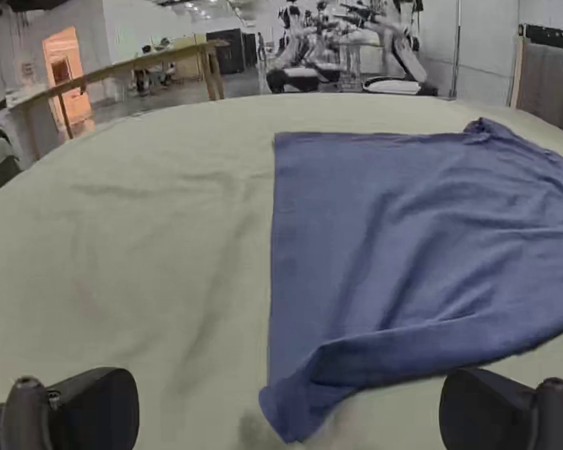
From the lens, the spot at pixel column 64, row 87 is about 1.466 m away.
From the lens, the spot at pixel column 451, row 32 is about 2.558 m away.
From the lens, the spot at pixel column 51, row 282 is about 0.222 m away.
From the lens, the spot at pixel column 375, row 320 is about 0.171 m away.
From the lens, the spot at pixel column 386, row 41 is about 2.197 m away.
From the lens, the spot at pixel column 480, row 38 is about 2.113 m away.
